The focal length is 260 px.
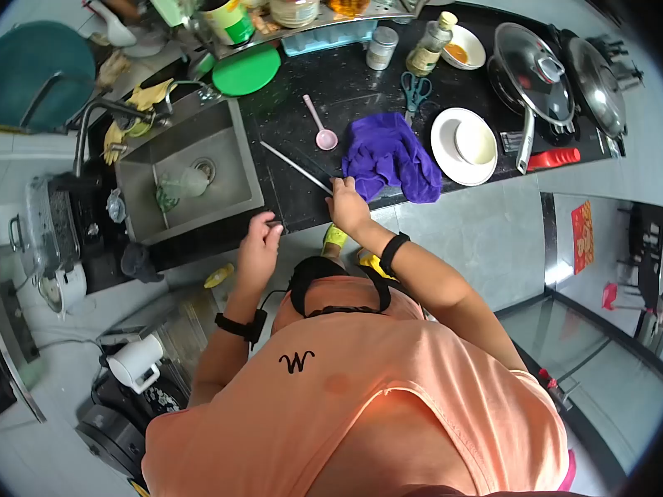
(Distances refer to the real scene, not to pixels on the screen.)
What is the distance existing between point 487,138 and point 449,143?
0.117 metres

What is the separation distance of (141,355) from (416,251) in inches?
44.55

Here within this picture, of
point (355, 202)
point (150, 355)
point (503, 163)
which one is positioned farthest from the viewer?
point (150, 355)

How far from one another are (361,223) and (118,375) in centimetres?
101.6

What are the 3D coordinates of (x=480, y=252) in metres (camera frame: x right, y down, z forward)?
(0.992, 0.028, 1.477)

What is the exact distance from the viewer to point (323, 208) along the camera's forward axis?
624 millimetres

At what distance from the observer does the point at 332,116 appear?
0.581 metres

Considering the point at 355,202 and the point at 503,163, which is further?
the point at 503,163

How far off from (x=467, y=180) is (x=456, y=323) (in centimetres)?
39.0

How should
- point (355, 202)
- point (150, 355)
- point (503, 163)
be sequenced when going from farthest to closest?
point (150, 355) > point (503, 163) > point (355, 202)

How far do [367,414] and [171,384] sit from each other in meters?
1.118

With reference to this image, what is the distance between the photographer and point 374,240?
0.445m

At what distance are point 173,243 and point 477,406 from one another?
45.70 inches

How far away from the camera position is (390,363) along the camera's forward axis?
0.219 metres

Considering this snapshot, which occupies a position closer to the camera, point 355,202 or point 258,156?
point 355,202

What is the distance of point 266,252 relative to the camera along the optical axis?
1.476 feet

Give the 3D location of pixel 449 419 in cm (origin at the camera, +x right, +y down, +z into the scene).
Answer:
(9.9, 13.8, 15.6)

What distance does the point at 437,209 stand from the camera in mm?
1441

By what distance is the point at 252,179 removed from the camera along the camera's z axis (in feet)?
2.015

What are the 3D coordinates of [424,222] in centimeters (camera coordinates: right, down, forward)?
(56.9, -16.0, 147.9)

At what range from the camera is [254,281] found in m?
0.429

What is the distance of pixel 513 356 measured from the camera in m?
0.249
